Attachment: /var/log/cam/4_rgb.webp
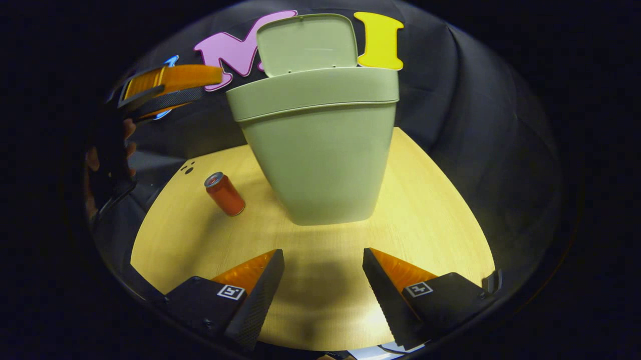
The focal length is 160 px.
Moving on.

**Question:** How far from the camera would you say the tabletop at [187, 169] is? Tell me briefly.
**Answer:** It's roughly 60.6 cm from the lens.

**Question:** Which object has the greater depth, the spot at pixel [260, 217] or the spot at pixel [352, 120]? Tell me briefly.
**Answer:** The spot at pixel [260, 217] lies farther out.

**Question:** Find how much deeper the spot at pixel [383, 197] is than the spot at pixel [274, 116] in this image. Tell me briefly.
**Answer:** by 17.4 cm

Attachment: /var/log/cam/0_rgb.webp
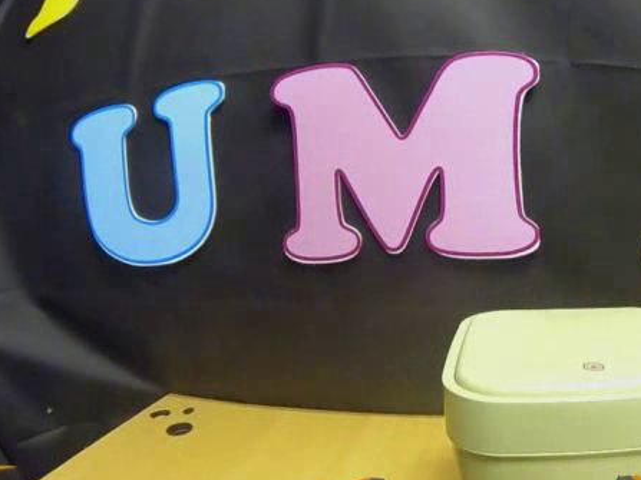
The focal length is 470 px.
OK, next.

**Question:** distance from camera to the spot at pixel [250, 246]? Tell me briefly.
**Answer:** 68.1 cm or so.

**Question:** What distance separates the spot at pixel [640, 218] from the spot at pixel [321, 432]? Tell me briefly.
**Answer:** Somewhere around 61.6 cm.

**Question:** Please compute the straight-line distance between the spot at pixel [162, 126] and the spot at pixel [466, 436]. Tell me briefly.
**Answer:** Estimated: 64.3 cm.

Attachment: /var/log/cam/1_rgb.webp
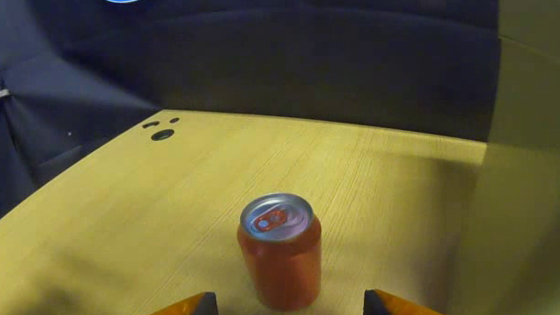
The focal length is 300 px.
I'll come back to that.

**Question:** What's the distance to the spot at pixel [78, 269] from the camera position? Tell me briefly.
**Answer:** Approximately 28.6 cm.

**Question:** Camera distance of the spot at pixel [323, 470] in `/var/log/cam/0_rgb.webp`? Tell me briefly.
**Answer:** I'd say 59.6 cm.

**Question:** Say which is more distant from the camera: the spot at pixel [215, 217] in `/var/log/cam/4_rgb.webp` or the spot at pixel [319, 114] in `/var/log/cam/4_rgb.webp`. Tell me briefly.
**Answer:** The spot at pixel [215, 217] in `/var/log/cam/4_rgb.webp`, it's more distant.

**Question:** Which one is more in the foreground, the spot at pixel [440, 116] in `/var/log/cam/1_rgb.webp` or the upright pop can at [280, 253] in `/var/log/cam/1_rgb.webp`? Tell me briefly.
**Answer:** It looks like the upright pop can at [280, 253] in `/var/log/cam/1_rgb.webp` is nearer.

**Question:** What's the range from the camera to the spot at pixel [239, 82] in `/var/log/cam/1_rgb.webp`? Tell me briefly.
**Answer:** Its depth is about 56.2 cm.

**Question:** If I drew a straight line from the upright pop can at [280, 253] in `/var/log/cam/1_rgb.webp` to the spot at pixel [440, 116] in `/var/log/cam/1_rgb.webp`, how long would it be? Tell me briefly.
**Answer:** Roughly 41.1 cm.

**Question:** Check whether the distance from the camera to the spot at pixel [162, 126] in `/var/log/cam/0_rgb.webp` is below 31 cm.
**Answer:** No

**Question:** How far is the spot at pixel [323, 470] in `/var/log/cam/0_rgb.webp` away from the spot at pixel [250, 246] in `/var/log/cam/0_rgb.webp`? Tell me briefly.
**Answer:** About 38.1 cm.

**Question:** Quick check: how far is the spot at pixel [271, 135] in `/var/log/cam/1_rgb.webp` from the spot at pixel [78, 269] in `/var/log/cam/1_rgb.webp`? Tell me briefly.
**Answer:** 41.4 cm

